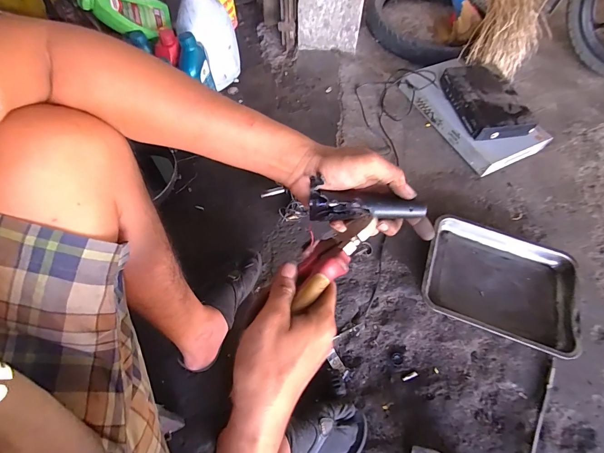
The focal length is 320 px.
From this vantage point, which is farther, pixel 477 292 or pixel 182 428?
pixel 477 292

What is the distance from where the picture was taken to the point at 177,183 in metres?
0.93

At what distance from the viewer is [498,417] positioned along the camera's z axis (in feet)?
2.18

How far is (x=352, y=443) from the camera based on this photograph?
2.016ft

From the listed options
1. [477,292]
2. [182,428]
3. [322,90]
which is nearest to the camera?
[182,428]

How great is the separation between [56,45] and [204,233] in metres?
0.61

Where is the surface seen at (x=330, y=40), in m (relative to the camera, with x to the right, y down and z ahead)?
(0.102, -0.671, 1.163)

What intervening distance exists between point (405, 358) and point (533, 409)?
26.9 centimetres

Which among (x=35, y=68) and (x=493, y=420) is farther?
(x=493, y=420)

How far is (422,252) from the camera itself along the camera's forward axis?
83.4cm

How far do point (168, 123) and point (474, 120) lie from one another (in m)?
0.86

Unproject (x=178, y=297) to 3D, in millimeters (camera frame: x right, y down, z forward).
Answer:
(-186, 107, 485)

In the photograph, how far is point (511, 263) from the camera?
814 mm

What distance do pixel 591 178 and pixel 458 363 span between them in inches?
28.65

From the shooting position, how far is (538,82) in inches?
46.43

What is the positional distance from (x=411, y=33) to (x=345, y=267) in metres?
1.35

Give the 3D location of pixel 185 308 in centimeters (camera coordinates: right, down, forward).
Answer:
(-18.7, 13.2, 51.7)

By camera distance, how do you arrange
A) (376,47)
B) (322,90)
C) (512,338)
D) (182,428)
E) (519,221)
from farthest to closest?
(376,47) > (322,90) > (519,221) > (512,338) > (182,428)

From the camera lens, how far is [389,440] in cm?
63.9

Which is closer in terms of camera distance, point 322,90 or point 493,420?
point 493,420

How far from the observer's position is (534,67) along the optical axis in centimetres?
122.0

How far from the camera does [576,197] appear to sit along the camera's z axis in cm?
93.1

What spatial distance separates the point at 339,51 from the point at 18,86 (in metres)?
1.11
